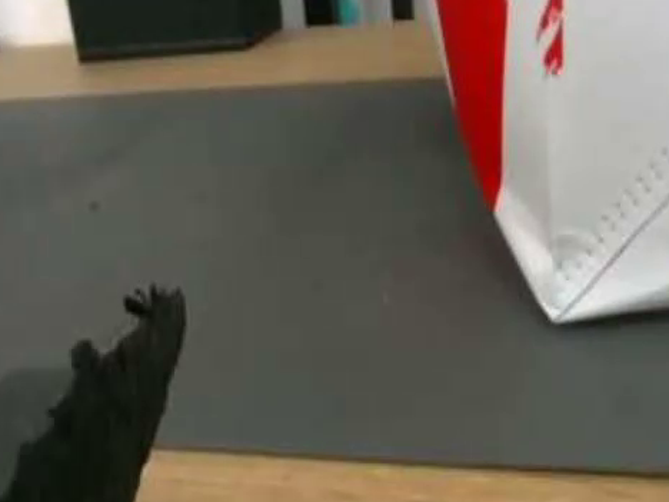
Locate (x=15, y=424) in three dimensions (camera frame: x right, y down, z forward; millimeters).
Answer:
(-41, 17, 93)

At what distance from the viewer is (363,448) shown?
207 millimetres

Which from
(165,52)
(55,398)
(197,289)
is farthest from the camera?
(165,52)

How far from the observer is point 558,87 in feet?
0.732

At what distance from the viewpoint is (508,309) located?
0.838 ft

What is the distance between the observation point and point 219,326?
281 mm

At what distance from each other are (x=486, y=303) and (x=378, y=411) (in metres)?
0.065

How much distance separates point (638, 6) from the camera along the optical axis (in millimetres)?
213

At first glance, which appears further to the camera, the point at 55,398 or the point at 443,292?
the point at 443,292

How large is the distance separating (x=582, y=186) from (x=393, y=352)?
0.256 ft

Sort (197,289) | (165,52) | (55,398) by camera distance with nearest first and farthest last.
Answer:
(55,398)
(197,289)
(165,52)

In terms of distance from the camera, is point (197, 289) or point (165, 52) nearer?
point (197, 289)

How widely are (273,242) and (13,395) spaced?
24.5 cm

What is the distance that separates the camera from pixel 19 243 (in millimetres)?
394

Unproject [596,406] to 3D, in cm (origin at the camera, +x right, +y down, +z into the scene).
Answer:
(8.0, 3.6, 20.3)

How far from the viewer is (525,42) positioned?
0.746ft

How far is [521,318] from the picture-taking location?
0.250 metres

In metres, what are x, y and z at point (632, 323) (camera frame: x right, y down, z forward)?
(0.105, 0.019, 0.234)

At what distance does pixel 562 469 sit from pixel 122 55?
0.731 m

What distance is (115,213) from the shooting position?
0.408 meters

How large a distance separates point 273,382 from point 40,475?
155 millimetres
